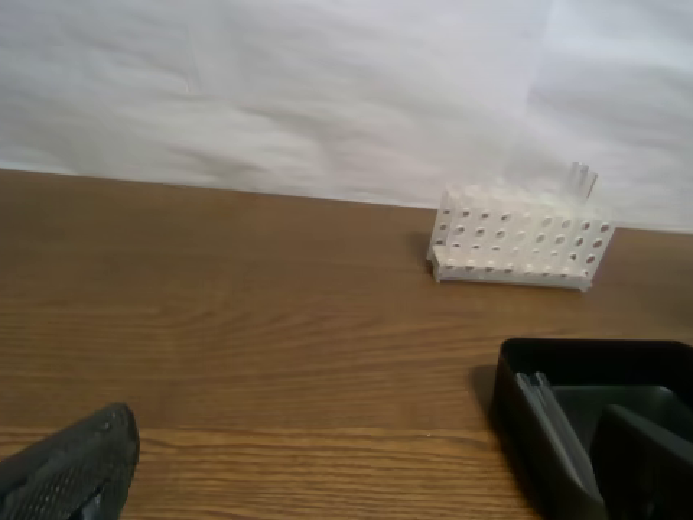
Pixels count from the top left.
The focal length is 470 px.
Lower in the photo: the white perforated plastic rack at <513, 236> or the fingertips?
the fingertips
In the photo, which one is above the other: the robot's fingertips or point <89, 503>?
the robot's fingertips
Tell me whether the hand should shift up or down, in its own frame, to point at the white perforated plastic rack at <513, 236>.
down
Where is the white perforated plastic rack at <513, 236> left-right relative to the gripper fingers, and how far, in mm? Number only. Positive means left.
-134
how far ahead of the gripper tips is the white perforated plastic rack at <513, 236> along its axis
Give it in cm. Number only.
38.6
